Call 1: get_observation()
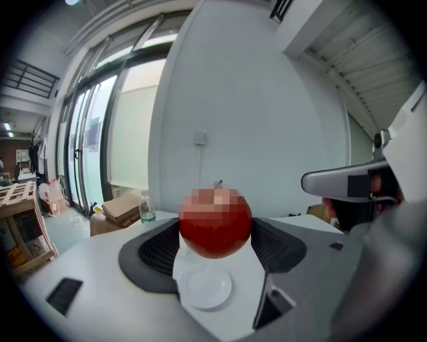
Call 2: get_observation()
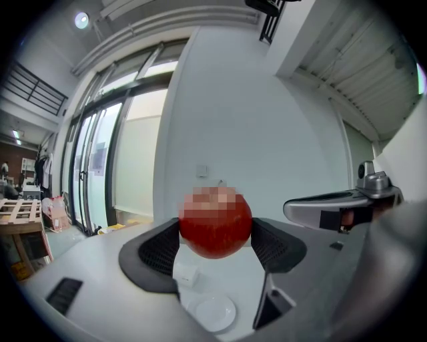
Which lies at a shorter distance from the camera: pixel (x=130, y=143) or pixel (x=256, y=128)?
Pixel (x=256, y=128), it seems.

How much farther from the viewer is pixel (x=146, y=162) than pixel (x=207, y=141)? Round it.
Approximately 0.30 meters.

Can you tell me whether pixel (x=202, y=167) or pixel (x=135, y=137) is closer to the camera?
I'd say pixel (x=202, y=167).

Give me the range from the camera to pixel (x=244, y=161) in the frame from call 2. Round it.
About 0.72 meters from the camera.

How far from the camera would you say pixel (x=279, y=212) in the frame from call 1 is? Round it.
It's roughly 0.72 meters from the lens.

